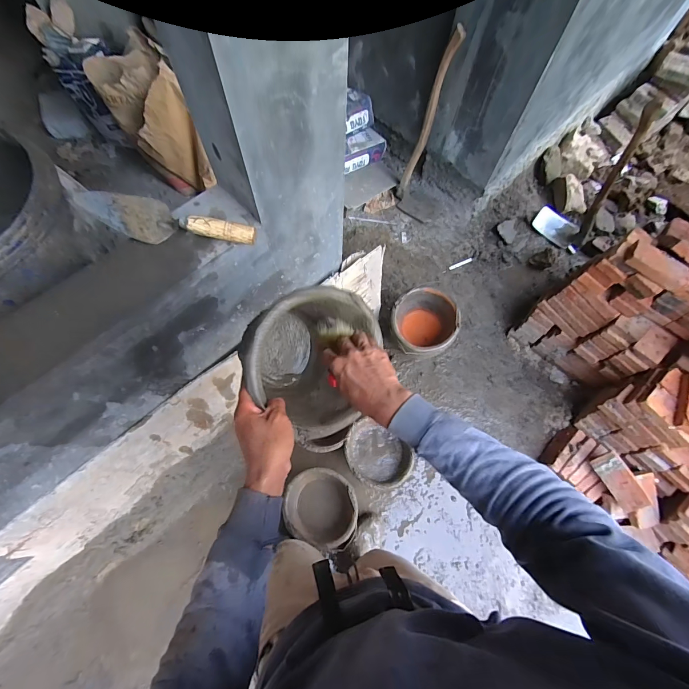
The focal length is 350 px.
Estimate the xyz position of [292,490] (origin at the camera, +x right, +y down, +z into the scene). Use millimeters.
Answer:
(-186, 518, 1246)

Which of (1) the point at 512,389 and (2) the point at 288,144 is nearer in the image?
(2) the point at 288,144

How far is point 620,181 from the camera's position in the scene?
6.585 feet

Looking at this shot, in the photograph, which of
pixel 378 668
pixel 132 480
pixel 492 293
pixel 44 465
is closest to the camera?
pixel 378 668

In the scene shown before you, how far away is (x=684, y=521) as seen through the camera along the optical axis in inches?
47.61

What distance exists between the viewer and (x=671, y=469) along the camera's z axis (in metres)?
1.232

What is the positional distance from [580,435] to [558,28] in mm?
1380

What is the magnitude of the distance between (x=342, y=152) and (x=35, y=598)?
1619mm

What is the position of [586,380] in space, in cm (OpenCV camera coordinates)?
(99.8, 15.0, 144.7)

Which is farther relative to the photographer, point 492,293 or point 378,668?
point 492,293

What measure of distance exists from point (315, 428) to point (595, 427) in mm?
1300

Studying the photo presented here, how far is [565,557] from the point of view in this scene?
1.049 ft

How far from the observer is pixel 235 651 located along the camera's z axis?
34.2 centimetres

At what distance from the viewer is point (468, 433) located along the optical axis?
420 mm

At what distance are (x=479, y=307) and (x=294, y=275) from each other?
112.0cm

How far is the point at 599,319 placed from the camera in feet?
4.226

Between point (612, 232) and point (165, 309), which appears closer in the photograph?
point (165, 309)

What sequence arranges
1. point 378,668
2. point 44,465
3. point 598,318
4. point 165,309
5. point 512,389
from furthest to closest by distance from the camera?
point 512,389 → point 598,318 → point 44,465 → point 165,309 → point 378,668

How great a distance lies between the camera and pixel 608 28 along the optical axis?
1368 mm

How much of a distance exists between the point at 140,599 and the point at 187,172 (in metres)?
1.904

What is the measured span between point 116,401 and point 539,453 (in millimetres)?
1519

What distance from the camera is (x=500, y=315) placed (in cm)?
166.9

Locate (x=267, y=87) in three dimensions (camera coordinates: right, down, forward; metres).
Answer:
(-0.108, -0.359, 0.490)
